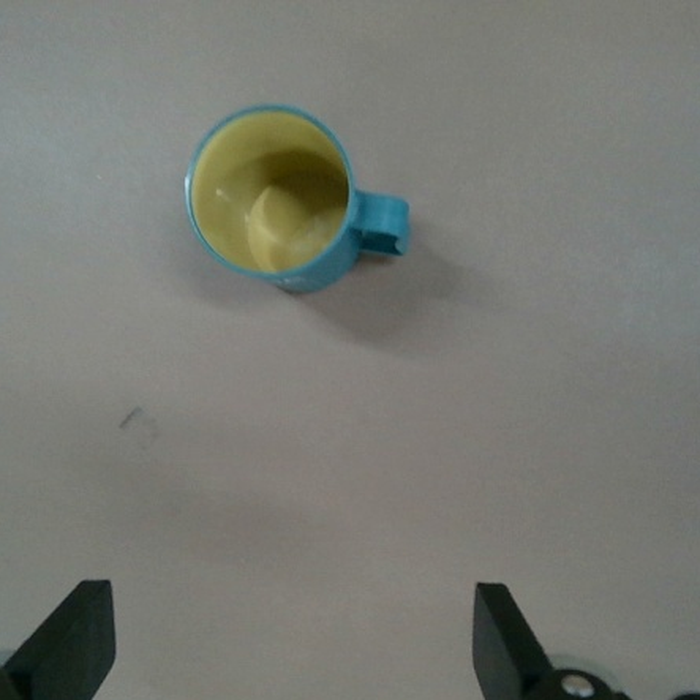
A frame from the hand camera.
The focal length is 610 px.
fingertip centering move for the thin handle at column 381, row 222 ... right: 1.3 in, then up: 5.1 in
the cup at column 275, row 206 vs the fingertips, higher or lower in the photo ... higher
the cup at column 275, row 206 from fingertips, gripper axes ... left: 1.0 in, then up: 6.1 in, then forward: 9.4 in
